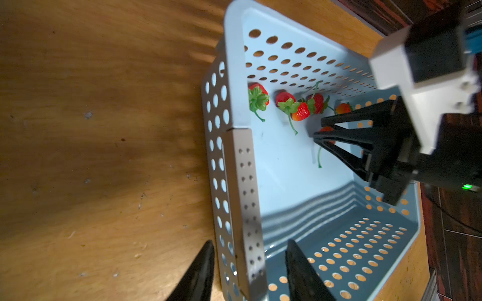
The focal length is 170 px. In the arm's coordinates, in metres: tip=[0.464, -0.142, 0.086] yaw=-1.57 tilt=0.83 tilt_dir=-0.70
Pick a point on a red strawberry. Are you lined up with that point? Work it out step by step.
Red strawberry: at (302, 113)
Spot straight below the gripper: (243, 246)
Offset right in the picture ≈ 0.115 m
Offset up in the picture ≈ 0.107 m
Picture right, in the arm's axes = (cos(yaw), sin(yaw)) = (cos(-1.57), sin(-1.57)) = (0.001, -1.000)
Picture up, in the arm's axes = (-sin(yaw), cos(yaw)) = (1.000, 0.001)
Move = offset right × picture right + offset up × picture up = 0.115 × (0.001, -1.000) + 0.107 × (1.000, 0.001) = (0.107, -0.115) m
Target = tip + move = (0.464, -0.142) + (0.107, -0.115) = (0.571, -0.257) m
Length of the move = √(0.107² + (-0.115)²) = 0.157 m
Lined up (within 0.02 m)? 0.157 ≥ 0.02, so no
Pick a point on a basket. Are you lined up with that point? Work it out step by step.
Basket: at (280, 200)
Spot straight below the gripper: (243, 246)
Offset right in the picture ≈ 0.101 m
Offset up in the picture ≈ 0.008 m
Picture right, in the arm's axes = (cos(yaw), sin(yaw)) = (cos(-1.57), sin(-1.57)) = (0.001, -1.000)
Picture up, in the arm's axes = (-sin(yaw), cos(yaw)) = (1.000, 0.001)
Move = offset right × picture right + offset up × picture up = 0.101 × (0.001, -1.000) + 0.008 × (1.000, 0.001) = (0.008, -0.101) m
Target = tip + move = (0.464, -0.142) + (0.008, -0.101) = (0.472, -0.243) m
Length of the move = √(0.008² + (-0.101)²) = 0.101 m
Lined up (within 0.02 m)? 0.101 ≥ 0.02, so no
